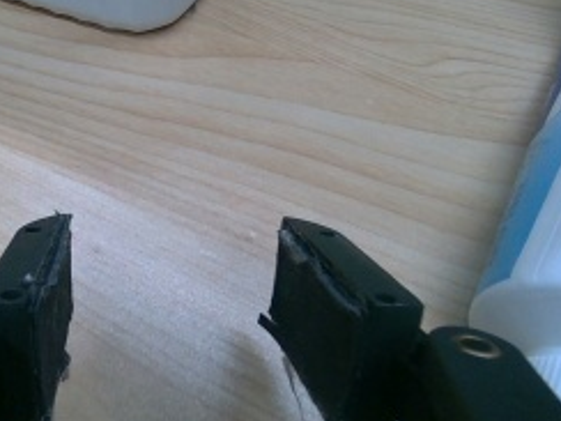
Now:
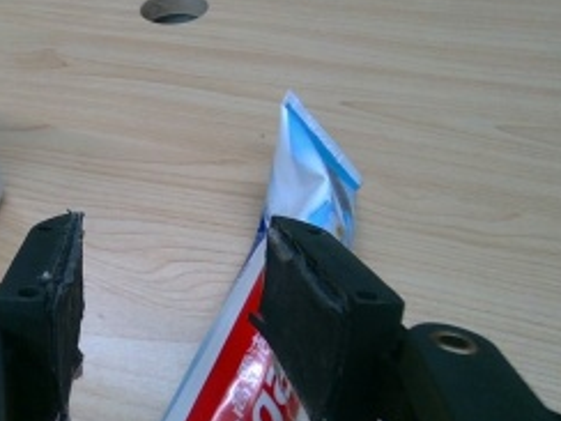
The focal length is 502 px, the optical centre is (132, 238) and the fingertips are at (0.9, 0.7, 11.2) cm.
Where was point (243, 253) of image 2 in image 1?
[546, 62]
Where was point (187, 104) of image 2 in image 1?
out of view
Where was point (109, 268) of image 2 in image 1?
[367, 54]
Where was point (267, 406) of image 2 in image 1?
out of view
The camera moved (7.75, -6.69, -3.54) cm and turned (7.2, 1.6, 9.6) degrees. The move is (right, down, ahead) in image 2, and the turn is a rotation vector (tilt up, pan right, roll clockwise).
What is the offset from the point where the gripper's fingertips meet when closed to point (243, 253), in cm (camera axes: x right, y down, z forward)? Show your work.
In image 1: (546, 62)
Lens distortion: small
With the camera's turn undone = (546, 62) rotated by (-7.2, -1.6, -9.6) degrees = (479, 72)
Disparity in x = 479 - 243 = 236 px
Pixels from centre = 479 - 132 = 347 px
Depth = (focal length · move right - pixels from centre · move ahead) / disparity = (502 · 7.75 - 347 · (-3.54)) / 236 = (3890.5 - (-1228.38)) / 236 = 5118.88 / 236 = 21.7 cm
Right of the camera = (x - centre x) · depth / focal length = (243 - 132) · 21.7 / 502 = 4.8 cm
Down from the camera = (y - centre y) · depth / focal length = (253 - 238) · 21.7 / 502 = 0.6 cm
Offset = (right, down, depth) - fingertips = (4.8, 0.6, 21.7) - (0.9, 0.7, 11.2) = (3.9, -0.1, 10.5) cm
Would closing now pinch that exact spot? no
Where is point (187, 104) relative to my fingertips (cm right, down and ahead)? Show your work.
In image 1: out of view, so can't triangulate
Depth ≈ 28.8 cm
Right of the camera = (x - centre x) · depth / focal length = (187 - 132) · 28.8 / 502 = 3.2 cm
Down from the camera = (y - centre y) · depth / focal length = (104 - 238) · 28.8 / 502 = -7.7 cm
Offset = (right, down, depth) - fingertips = (3.2, -7.7, 28.8) - (0.9, 0.7, 11.2) = (2.3, -8.4, 17.6) cm
Would closing now pinch that exact spot? no
